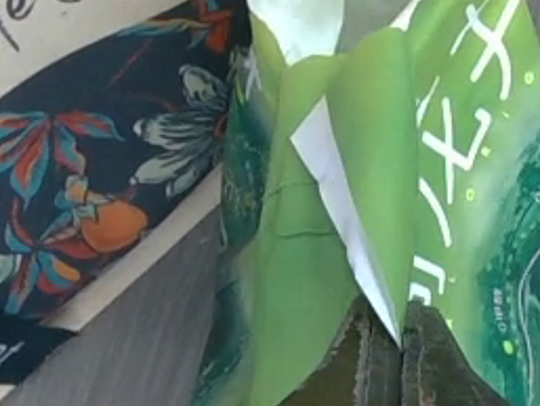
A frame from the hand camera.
Operator: Let me check the distance from the spot at pixel (372, 188) to the spot at pixel (450, 116). [cm] Return JSON.
Robot: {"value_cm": 9.9}
Operator: camera to the spot at pixel (372, 188) distance pls
[cm] Return JSON.
Robot: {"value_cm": 14.3}
Operator: The spot at pixel (425, 131) — depth (cm)? Return JSON.
Robot: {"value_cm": 22.6}
Operator: Report the point-to-point distance between the spot at pixel (393, 383) and the spot at pixel (291, 331). [cm] Return JSON.
Robot: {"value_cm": 8.2}
Operator: From the spot at pixel (303, 398), how far is the spot at pixel (425, 131) (cm)? Return JSON.
Robot: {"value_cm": 14.2}
Operator: What's the camera depth reading for the spot at pixel (450, 116) (cm)? Return JSON.
Robot: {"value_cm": 23.3}
Operator: Under 30 centimetres from the camera, the spot at pixel (291, 331)? Return JSON.
Robot: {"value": true}
